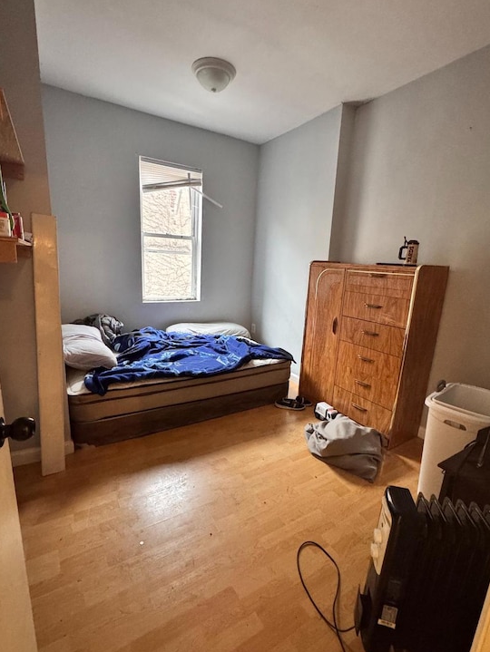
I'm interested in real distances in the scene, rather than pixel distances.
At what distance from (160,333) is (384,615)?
2.80 meters

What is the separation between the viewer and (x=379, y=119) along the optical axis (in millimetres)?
2564

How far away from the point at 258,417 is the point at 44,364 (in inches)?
62.7

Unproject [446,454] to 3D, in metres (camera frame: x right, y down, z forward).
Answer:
(1.08, 0.69, 1.60)

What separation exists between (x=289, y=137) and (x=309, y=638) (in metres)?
3.94

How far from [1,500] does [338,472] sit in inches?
69.7

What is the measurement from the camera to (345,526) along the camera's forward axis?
58.8 inches

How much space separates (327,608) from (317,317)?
6.55ft

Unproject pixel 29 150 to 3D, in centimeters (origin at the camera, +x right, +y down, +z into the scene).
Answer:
(-113, -91, 159)

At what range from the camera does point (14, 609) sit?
2.07 feet

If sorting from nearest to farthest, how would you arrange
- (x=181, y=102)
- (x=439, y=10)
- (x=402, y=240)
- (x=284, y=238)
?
(x=439, y=10) → (x=402, y=240) → (x=181, y=102) → (x=284, y=238)

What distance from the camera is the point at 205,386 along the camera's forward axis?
2.35 m

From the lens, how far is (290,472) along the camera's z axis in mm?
1867

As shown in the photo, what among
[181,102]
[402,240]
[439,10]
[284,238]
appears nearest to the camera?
[439,10]

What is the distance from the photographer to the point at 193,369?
7.70 ft

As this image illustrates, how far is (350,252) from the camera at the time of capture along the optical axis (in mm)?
2920

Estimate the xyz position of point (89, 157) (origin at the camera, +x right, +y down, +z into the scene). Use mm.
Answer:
(-1536, -1658, 3001)

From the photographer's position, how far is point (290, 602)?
1143mm

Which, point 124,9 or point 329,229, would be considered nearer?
point 124,9

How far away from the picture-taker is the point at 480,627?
47 cm

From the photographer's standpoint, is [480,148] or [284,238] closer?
[480,148]

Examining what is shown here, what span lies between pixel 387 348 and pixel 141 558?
190 centimetres

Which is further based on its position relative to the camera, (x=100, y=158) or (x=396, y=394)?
(x=100, y=158)
